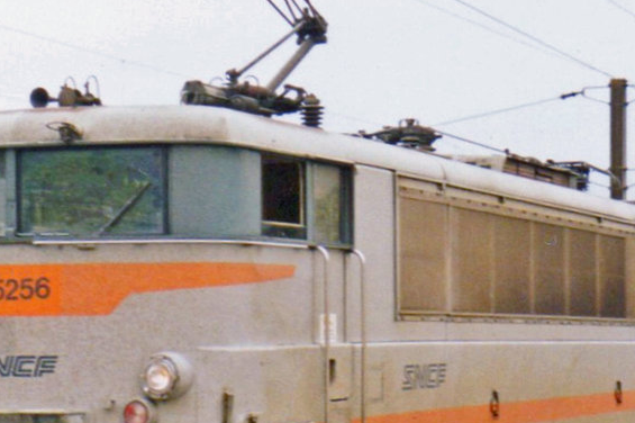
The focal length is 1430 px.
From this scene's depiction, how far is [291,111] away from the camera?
954cm

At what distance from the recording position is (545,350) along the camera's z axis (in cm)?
1174

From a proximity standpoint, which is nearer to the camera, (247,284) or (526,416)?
(247,284)

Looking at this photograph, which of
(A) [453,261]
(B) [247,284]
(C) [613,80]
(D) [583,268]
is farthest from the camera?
(C) [613,80]

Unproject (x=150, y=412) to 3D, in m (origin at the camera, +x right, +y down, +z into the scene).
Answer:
(-0.93, 1.11, 7.96)

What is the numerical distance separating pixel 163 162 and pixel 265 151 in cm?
61

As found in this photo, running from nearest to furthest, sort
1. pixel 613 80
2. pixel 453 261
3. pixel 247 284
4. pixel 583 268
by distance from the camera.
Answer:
pixel 247 284, pixel 453 261, pixel 583 268, pixel 613 80

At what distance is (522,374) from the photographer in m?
11.3

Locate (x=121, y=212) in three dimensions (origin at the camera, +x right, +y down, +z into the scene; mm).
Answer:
(-1127, 6, 8360)

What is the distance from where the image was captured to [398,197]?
9799 mm

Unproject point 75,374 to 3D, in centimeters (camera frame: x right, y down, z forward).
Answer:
(-138, 93, 823)

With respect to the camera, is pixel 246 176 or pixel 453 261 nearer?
pixel 246 176

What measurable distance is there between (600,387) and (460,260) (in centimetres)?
302

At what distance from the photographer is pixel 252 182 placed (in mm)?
8418

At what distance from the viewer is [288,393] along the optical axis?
27.7 ft

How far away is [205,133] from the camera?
830cm

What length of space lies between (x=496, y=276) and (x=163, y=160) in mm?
3578

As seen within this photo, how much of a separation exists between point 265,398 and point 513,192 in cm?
385

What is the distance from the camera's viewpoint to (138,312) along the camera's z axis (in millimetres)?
8169

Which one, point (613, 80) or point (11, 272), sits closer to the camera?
point (11, 272)

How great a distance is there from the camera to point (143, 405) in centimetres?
797

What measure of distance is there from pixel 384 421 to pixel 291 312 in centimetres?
129

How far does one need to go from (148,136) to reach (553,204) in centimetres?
478
